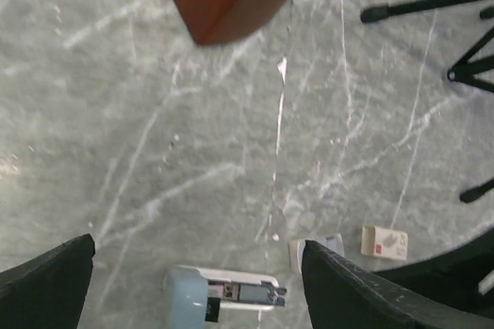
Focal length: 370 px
Lateral offset direction of the cream-tan staple box at pixel column 380, row 242 relative to the TCP: left or right?
Easy: right.
How much more must the gripper move forward for its fingers to be level with the cream-tan staple box at pixel column 380, row 242?
13.2 centimetres in the pointing direction.
